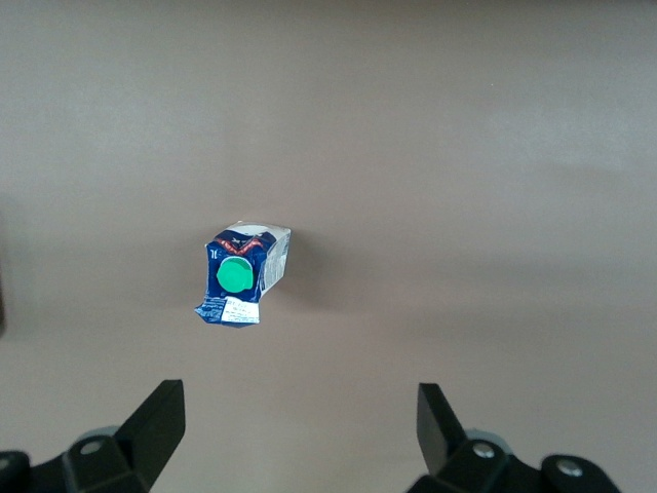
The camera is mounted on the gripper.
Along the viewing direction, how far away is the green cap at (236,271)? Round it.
Approximately 37 cm.
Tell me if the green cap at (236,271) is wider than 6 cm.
Nope.
